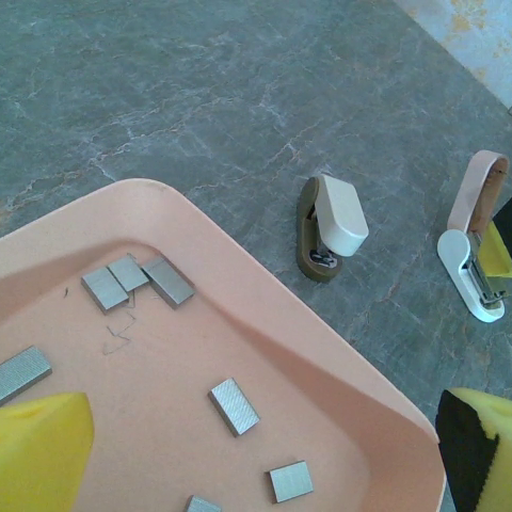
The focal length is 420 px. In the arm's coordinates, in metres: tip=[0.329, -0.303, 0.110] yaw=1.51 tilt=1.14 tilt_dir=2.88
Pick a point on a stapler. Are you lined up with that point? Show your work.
Stapler: pixel (331, 219)
Going straight down, the gripper lands at: (173, 480)
Gap right in the picture: about 0.062 m
Gap up in the picture: about 0.124 m
Picture right, in the arm's axes = (cos(yaw), sin(yaw)) = (cos(1.51), sin(1.51)) = (0.061, 0.998)
Picture up, in the arm's axes = (-sin(yaw), cos(yaw)) = (-0.998, 0.061)
Move = gap right * picture right + gap up * picture up = 0.062 * (0.061, 0.998) + 0.124 * (-0.998, 0.061) = (-0.120, 0.069) m
New position = tip + move = (0.329, -0.303) + (-0.120, 0.069) = (0.209, -0.234) m
Length of the move = sqrt((-0.120)^2 + 0.069^2) = 0.138 m
Lined up (within 0.02 m)? 0.138 >= 0.02, so no
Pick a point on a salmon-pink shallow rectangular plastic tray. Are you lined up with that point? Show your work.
Salmon-pink shallow rectangular plastic tray: pixel (333, 415)
Going straight down, the gripper lands at: (173, 480)
Gap right in the picture: about 0.071 m
Gap up in the picture: about 0.030 m
Picture right, in the arm's axes = (cos(yaw), sin(yaw)) = (cos(1.51), sin(1.51)) = (0.061, 0.998)
Picture up, in the arm's axes = (-sin(yaw), cos(yaw)) = (-0.998, 0.061)
Move = gap right * picture right + gap up * picture up = 0.071 * (0.061, 0.998) + 0.030 * (-0.998, 0.061) = (-0.026, 0.073) m
New position = tip + move = (0.329, -0.303) + (-0.026, 0.073) = (0.303, -0.230) m
Length of the move = sqrt((-0.026)^2 + 0.073^2) = 0.077 m
Lined up (within 0.02 m)? 0.077 >= 0.02, so no
